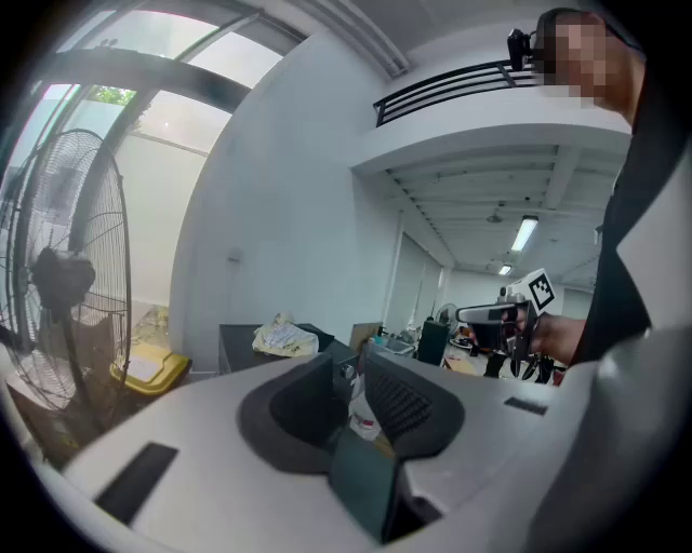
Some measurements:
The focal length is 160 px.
- camera to the surface at column 231, row 240 longer than camera to the black box at column 240, row 346?
- Yes.
- the depth at the surface at column 482, row 202?
- 1.77 m.
- does the surface at column 368, row 163 sit closer to the lens than the surface at column 453, row 292 does
- Yes.
- Estimate the real-world distance between the black box at column 240, row 346 and the surface at column 482, row 202.
- 2.95 m.
